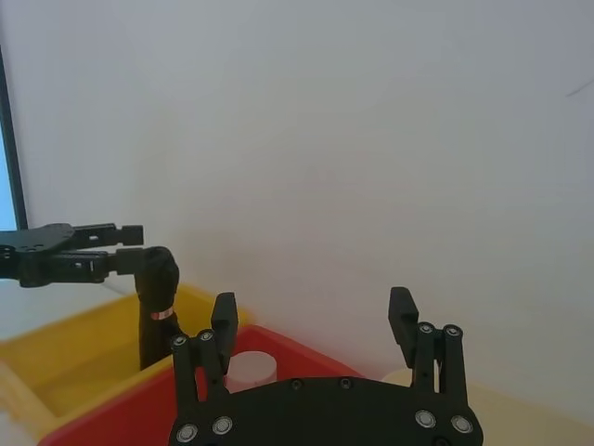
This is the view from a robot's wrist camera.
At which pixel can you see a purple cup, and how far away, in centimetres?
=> Can't see any purple cup.
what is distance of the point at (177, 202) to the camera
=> 54.6 centimeters.
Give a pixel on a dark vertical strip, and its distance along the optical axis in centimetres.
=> (7, 139), 78.7 centimeters
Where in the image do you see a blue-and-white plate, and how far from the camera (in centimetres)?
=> Not found.
